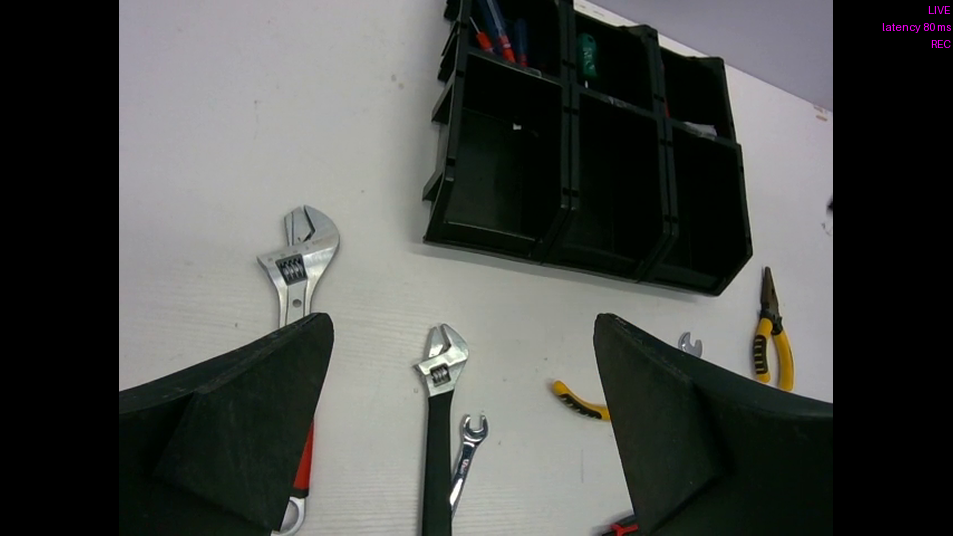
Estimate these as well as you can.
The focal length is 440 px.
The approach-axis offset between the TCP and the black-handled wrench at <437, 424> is 2.1 inches.
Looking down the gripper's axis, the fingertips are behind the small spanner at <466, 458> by 1.3 inches.
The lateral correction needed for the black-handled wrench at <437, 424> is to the left.
